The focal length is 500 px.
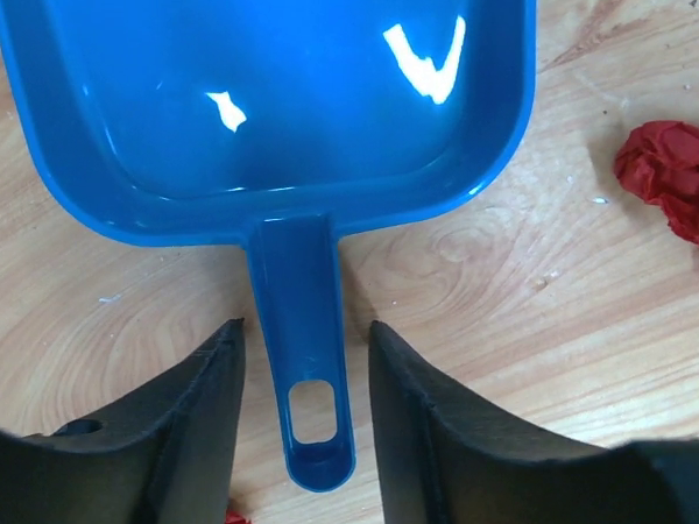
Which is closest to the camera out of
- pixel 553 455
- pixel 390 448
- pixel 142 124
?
pixel 553 455

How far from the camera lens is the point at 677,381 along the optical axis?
16.0 centimetres

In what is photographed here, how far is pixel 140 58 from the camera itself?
0.419 feet

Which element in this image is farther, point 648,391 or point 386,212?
point 648,391

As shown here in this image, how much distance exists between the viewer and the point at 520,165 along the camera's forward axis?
14.0 centimetres

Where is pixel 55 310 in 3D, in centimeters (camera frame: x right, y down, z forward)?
(-9.1, 1.5, 14.8)

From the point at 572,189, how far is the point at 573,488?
11.4 centimetres

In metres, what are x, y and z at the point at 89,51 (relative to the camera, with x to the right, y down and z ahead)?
(-0.068, -0.055, 0.126)

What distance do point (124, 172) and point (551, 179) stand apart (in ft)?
0.383

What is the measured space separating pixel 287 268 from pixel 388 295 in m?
0.037

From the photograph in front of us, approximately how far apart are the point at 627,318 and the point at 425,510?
0.344 ft

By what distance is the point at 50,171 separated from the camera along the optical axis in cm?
11.2

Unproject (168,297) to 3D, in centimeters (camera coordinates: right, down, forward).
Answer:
(-5.5, 1.1, 14.7)

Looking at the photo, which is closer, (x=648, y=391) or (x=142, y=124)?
(x=142, y=124)

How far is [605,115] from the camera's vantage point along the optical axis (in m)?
0.137

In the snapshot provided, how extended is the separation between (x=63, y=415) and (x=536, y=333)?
0.153m

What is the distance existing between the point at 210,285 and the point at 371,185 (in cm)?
5.5

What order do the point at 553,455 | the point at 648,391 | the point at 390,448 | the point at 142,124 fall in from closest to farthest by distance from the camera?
1. the point at 553,455
2. the point at 390,448
3. the point at 142,124
4. the point at 648,391

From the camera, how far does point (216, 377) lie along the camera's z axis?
0.100 metres

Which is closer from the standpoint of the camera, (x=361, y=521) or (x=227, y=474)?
(x=227, y=474)

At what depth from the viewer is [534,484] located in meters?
0.045

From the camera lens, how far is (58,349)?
0.151 m

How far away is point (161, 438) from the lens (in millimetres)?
67
